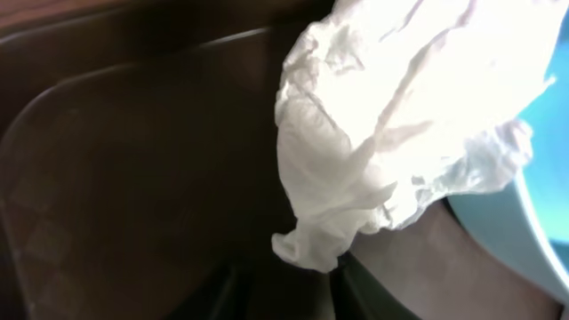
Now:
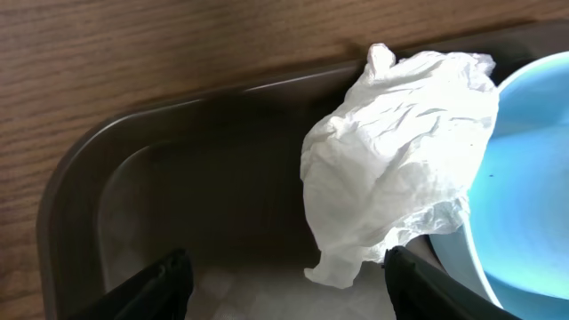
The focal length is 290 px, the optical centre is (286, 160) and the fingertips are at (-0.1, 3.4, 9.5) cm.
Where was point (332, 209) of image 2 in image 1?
[315, 161]
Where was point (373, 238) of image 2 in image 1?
[377, 196]
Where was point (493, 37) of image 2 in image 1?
out of view
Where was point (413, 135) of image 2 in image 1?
[433, 35]
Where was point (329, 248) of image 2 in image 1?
[310, 214]
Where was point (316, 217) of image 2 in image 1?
[293, 174]
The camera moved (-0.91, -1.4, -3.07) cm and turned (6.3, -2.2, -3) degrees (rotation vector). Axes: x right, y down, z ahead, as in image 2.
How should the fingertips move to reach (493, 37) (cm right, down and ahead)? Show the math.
In image 1: out of view, so can't triangulate
Estimated depth ≈ 15.5 cm
Right of the camera ≈ 11.3 cm
Down from the camera ≈ -6.7 cm
Offset = (right, down, depth) − fingertips = (11.3, -6.7, 15.5) − (-0.1, 3.4, 9.5) = (11.4, -10.1, 6.0) cm
Would the fingertips close on that exact spot? no
